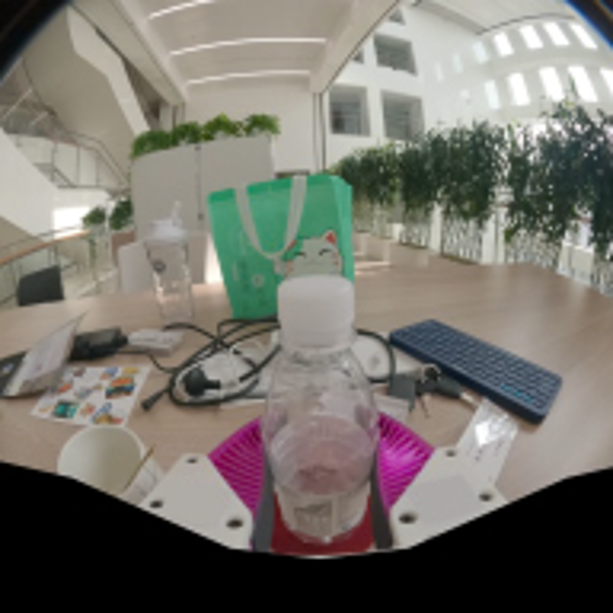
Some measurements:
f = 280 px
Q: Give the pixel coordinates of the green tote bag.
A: (282,237)
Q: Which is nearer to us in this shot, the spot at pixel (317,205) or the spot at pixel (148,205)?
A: The spot at pixel (317,205).
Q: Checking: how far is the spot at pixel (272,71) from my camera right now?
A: Approximately 17.7 feet.
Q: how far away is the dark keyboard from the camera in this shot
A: Approximately 1.0 feet.
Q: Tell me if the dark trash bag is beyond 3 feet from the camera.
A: I'd need a view that shows the dark trash bag, and this one doesn't.
